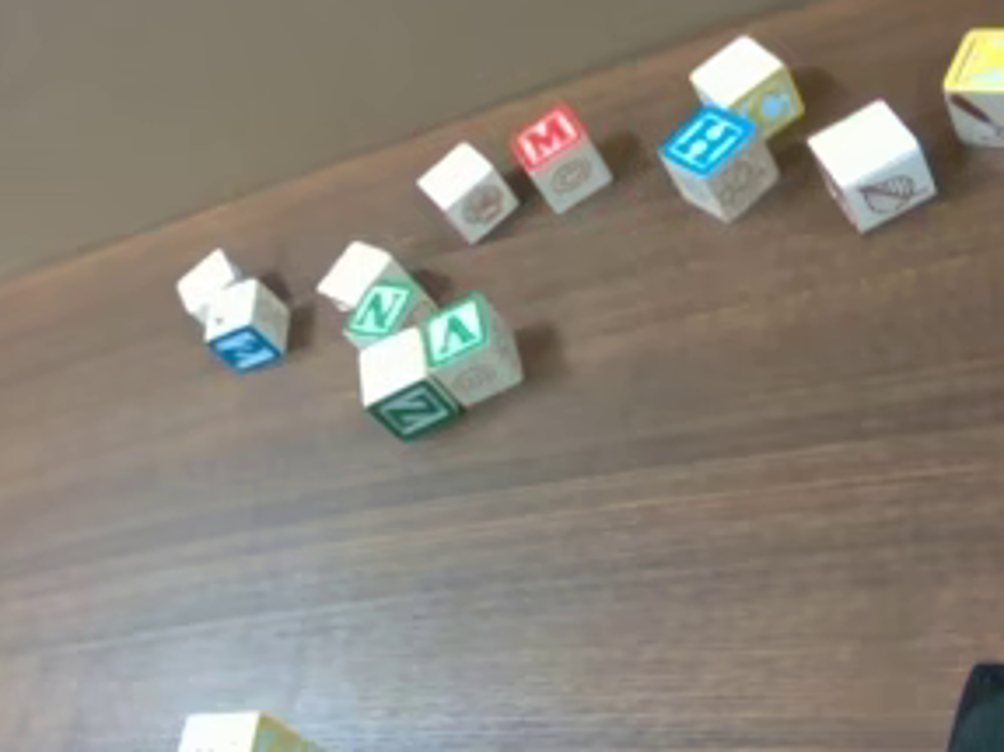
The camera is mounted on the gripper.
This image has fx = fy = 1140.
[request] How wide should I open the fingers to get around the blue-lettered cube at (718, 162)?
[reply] around 39 mm
